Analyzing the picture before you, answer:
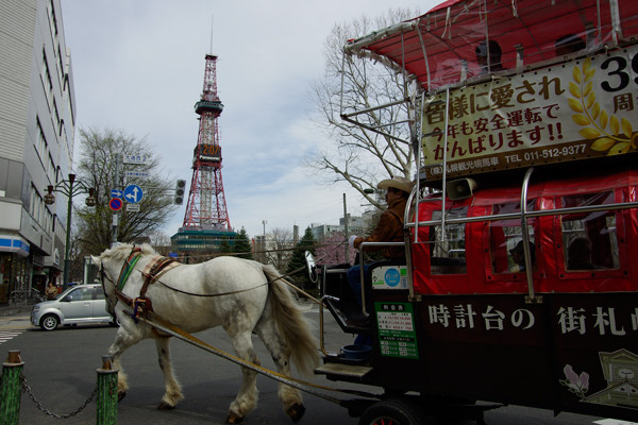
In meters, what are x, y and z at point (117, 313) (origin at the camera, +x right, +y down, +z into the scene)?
(-2.61, 1.31, 5.53)

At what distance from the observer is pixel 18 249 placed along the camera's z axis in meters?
19.5

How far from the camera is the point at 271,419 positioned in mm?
4961

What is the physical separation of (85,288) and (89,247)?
1616 cm

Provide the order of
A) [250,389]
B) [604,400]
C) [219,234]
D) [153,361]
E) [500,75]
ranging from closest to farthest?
[604,400] → [500,75] → [250,389] → [153,361] → [219,234]

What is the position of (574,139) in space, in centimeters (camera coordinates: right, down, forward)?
(191, -54, 319)

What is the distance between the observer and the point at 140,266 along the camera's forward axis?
5.84 meters

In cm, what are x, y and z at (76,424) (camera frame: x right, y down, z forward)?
(-270, 235, 474)

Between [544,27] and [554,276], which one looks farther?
[544,27]

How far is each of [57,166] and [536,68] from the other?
40209 mm

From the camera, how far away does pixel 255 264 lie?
18.0ft

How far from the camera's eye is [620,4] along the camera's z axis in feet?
11.9

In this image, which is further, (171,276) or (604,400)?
(171,276)

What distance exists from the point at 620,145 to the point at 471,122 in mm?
1076

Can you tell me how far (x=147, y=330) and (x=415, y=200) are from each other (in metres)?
3.94

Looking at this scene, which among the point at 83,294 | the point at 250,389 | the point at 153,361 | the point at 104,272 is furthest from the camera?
the point at 83,294

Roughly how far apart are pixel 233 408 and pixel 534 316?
3.34 meters

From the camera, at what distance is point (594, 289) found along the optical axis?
2.82 meters

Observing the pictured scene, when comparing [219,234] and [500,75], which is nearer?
[500,75]

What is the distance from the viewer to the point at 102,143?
2583 centimetres

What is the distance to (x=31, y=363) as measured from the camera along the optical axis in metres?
7.97

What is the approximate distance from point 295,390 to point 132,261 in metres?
2.85

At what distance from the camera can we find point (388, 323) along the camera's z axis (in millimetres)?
3695
